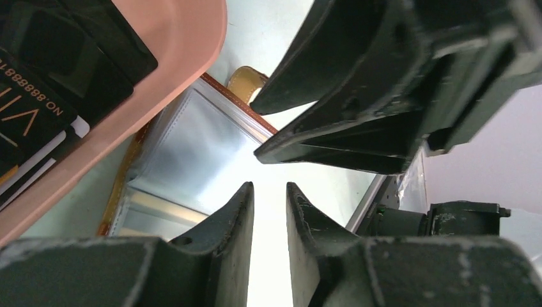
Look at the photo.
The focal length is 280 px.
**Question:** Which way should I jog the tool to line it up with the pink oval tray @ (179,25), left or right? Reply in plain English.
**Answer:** Should be left.

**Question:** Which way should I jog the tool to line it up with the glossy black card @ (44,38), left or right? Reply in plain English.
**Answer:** Should be left.

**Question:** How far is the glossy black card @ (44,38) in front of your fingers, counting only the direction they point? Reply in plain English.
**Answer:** 2.0cm ahead.

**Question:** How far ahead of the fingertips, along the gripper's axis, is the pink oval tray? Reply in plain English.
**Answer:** About 6.9cm, forward only.

